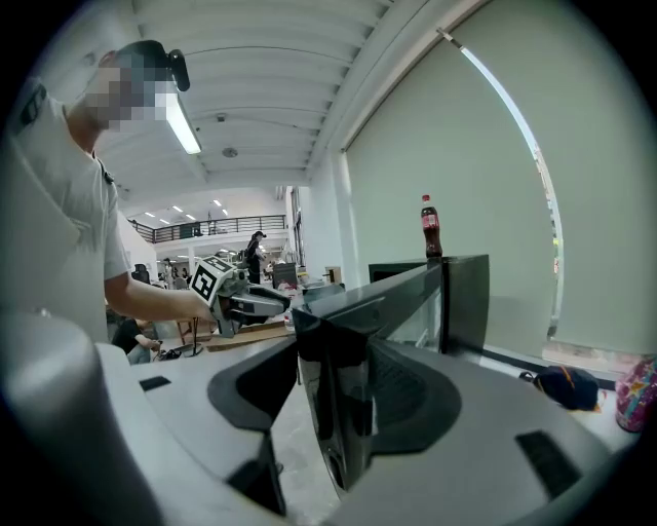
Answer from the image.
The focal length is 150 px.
In three-dimensional space, how far apart are the spot at (204, 186) and the spot at (196, 275), in feet? 10.1
I need to know which is nearer the camera, the spot at (278, 265) or the spot at (298, 253). spot at (278, 265)
Would the spot at (308, 214) be more than 20 feet from the camera in this shot? Nope.
I'd like to know the distance between the spot at (278, 265) and the spot at (273, 193). Use feet. 15.2
